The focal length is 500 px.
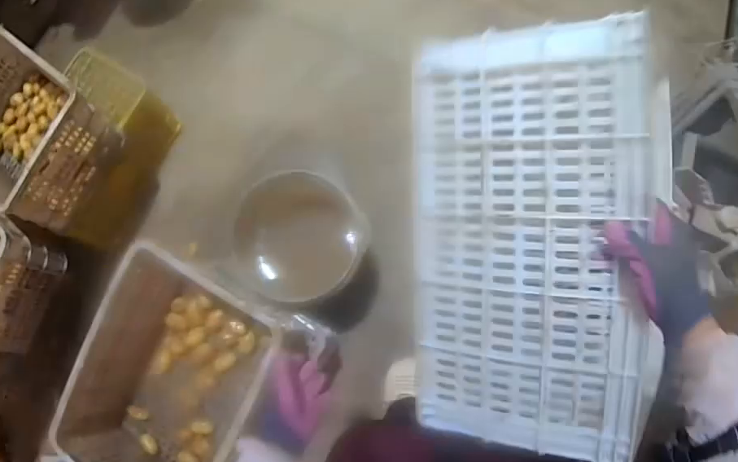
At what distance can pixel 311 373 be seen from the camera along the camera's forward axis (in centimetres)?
67.6

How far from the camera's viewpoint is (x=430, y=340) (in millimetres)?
611

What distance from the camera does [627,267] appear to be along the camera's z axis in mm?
439

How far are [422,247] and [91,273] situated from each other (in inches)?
53.42

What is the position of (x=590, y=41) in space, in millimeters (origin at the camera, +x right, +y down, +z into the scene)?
(221, -188, 439)

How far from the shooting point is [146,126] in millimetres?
1323

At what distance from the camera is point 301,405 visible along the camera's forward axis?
593 mm

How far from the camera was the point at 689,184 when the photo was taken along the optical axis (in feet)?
2.365

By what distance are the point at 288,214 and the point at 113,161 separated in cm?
52.7

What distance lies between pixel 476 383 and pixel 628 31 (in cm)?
42.8

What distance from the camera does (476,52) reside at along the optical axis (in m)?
0.520

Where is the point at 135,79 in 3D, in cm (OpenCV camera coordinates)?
(-68.3, -41.2, 128.2)

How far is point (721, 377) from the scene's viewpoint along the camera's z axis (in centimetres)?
33.9

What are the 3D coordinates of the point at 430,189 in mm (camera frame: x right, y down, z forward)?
(73, -49, 588)

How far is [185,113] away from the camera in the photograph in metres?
1.575

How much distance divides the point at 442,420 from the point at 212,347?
67.7cm
